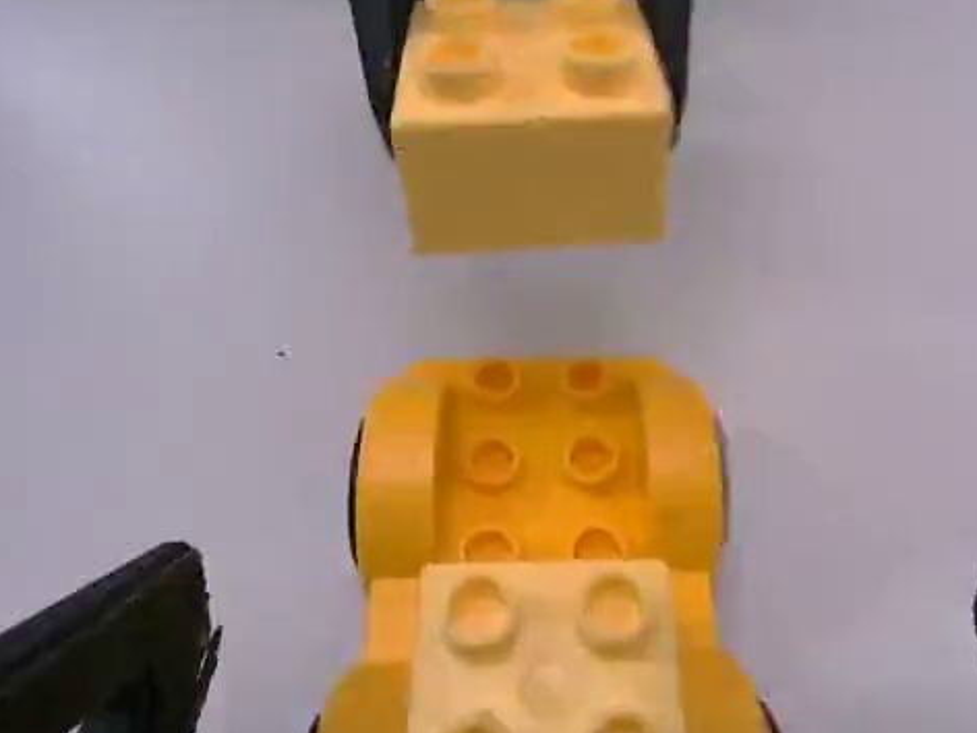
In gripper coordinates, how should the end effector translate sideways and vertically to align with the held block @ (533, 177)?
The gripper should go 0.8 cm to the left and 4.2 cm up.
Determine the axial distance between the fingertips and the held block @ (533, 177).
Estimated 2.4 cm.
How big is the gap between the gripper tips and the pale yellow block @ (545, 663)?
Roughly 1.3 cm.
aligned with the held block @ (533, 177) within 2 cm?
No
